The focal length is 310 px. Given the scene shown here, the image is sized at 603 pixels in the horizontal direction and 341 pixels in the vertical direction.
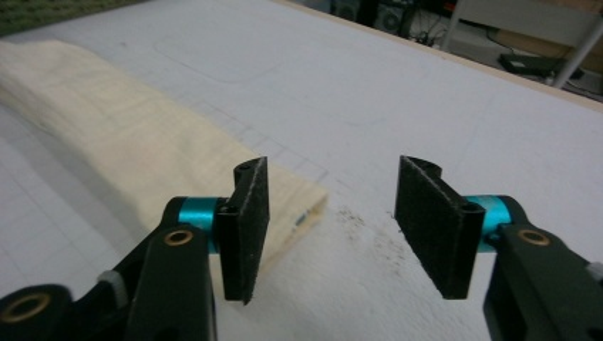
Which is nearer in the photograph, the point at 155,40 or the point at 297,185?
the point at 297,185

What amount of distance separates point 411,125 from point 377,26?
157.0 centimetres

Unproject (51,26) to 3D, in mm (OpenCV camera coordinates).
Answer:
(-299, -173, 368)

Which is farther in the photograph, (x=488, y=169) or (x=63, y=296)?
(x=488, y=169)

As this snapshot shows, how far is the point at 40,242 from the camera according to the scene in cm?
17.1

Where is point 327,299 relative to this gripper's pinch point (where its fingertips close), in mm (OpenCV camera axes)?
(5, 60, 47)

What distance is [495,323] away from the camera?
0.068 meters

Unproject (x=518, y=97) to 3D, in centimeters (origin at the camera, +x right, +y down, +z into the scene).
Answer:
(22.9, -7.7, 32.3)

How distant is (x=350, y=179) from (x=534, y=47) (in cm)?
241.6

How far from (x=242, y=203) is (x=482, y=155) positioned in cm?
23.9

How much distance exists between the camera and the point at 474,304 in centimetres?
16.3

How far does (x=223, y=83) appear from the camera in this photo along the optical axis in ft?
0.996

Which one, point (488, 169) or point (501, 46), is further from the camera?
point (501, 46)

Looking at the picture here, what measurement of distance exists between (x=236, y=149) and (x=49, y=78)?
0.171 metres

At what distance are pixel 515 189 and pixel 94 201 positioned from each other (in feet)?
0.951

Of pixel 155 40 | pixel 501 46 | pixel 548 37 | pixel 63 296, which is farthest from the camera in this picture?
pixel 501 46

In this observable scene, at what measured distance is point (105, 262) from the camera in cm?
16.6

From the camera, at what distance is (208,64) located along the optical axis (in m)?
0.328

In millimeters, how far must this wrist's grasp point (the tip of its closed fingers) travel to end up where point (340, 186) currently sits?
105

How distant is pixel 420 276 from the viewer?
6.78 inches

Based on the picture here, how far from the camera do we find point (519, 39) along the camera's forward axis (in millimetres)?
2030

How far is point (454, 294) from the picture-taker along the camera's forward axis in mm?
75

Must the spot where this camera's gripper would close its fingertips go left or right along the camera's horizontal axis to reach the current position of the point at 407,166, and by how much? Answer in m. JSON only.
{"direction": "right", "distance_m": 0.027}

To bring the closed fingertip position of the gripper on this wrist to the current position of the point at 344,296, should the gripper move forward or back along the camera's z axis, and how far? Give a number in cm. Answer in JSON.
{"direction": "forward", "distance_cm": 4.9}

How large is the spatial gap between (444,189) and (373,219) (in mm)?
120

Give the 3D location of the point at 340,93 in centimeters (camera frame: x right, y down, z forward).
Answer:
(3.9, -7.6, 30.5)

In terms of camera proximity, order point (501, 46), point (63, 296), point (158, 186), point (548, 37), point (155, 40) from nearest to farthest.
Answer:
point (63, 296), point (158, 186), point (155, 40), point (548, 37), point (501, 46)
